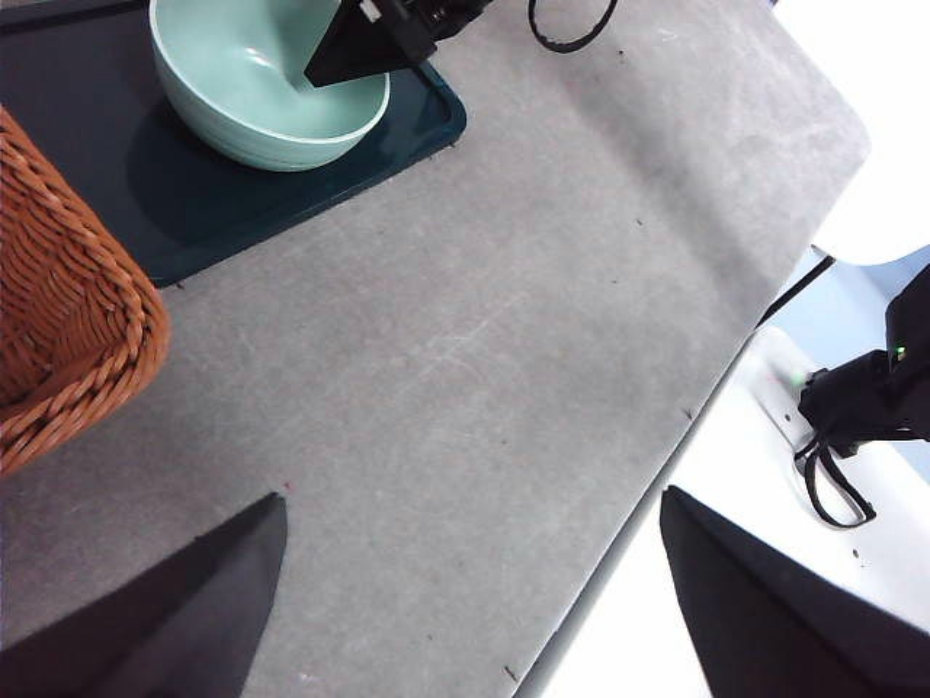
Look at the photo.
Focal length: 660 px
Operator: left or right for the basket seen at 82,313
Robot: Confirmed: left.
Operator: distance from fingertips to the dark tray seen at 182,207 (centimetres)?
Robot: Around 28.2 centimetres, I'd say.
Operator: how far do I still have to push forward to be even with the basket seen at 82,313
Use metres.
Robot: 0.139 metres ahead.
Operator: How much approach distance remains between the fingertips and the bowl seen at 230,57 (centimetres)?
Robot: 31.4 centimetres ahead.
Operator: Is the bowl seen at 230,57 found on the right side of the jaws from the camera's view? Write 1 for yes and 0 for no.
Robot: 0
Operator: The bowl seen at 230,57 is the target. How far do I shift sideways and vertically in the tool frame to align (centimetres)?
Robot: Move the gripper 14.3 centimetres left and 9.5 centimetres up.
